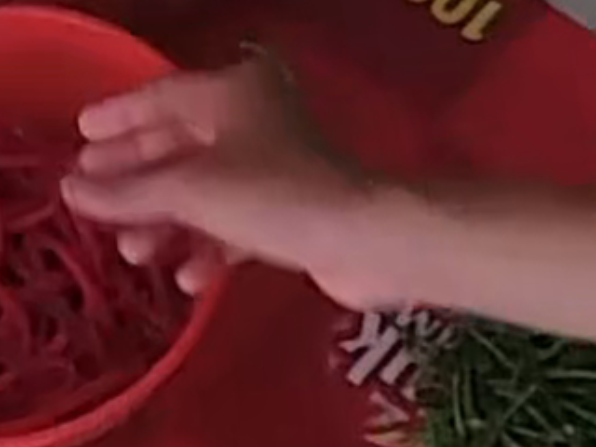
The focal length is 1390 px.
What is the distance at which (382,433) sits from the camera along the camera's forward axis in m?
0.757

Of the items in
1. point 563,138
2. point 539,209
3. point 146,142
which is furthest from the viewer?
point 563,138

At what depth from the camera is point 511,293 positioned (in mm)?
502

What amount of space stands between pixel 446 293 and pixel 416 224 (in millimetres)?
31

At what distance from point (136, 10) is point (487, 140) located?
0.227 metres

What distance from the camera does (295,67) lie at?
33.76 inches

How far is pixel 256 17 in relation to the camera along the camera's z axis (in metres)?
0.863

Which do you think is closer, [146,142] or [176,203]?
[176,203]

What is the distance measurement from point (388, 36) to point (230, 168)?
14.92 inches

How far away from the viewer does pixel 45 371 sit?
27.65 inches

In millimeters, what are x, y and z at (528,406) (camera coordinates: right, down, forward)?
(118, 95, 734)

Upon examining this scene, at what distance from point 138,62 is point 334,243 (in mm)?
265

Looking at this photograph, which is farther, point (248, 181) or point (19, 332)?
point (19, 332)

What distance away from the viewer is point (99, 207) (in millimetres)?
541

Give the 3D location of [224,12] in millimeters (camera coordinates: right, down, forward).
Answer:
(-46, -131, 862)

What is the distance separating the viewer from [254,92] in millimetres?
550

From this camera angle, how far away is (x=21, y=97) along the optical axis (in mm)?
743

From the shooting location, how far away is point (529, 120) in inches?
33.54

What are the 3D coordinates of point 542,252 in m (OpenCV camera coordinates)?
(0.084, 0.010, 0.491)

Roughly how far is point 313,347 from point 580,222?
1.010 feet

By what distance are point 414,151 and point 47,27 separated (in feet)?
0.812

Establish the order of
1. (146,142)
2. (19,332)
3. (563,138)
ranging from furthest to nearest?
(563,138)
(19,332)
(146,142)
